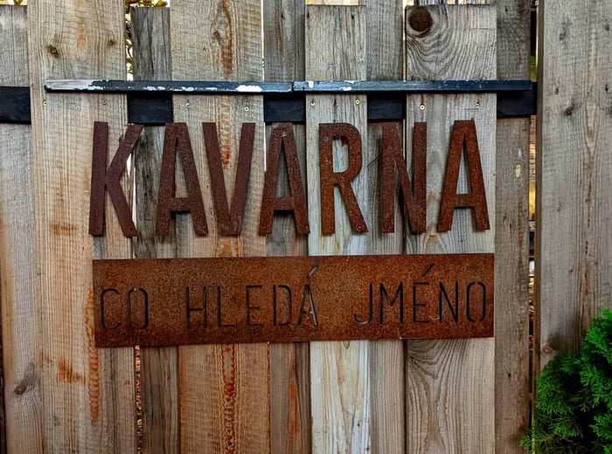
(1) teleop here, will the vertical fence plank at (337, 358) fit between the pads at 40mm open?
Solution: No.
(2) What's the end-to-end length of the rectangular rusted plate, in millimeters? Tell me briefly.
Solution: The length of the rectangular rusted plate is about 684mm.
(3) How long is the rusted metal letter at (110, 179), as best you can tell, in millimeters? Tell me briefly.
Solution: Physically, the rusted metal letter at (110, 179) is about 186mm in length.
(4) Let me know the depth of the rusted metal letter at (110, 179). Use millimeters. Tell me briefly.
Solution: Along the camera's viewing axis, the rusted metal letter at (110, 179) is 1074mm out.
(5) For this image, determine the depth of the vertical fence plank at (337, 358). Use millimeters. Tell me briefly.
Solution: In camera coordinates, the vertical fence plank at (337, 358) has a depth of 1118mm.
